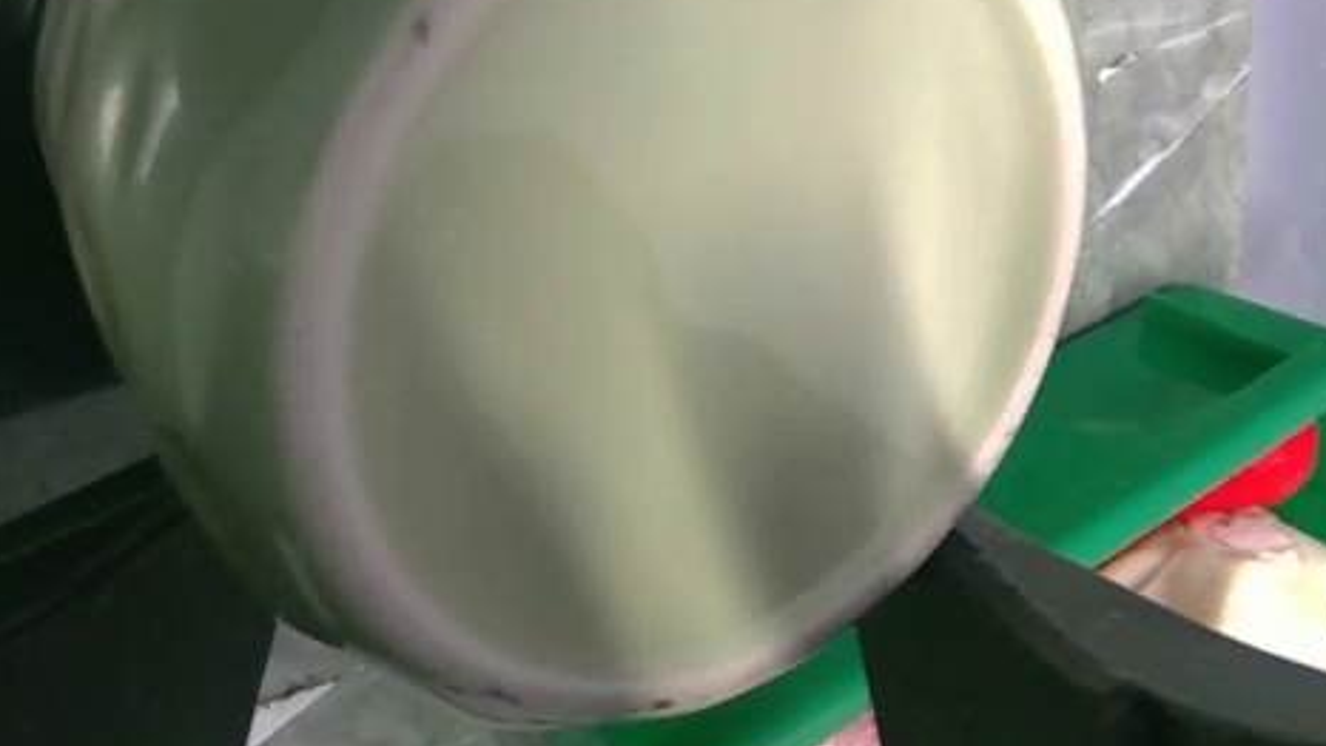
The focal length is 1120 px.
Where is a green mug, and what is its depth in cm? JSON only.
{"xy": [644, 237], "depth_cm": 7.9}
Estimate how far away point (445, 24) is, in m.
0.07
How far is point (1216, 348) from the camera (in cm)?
27.9
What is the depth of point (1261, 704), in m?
0.07
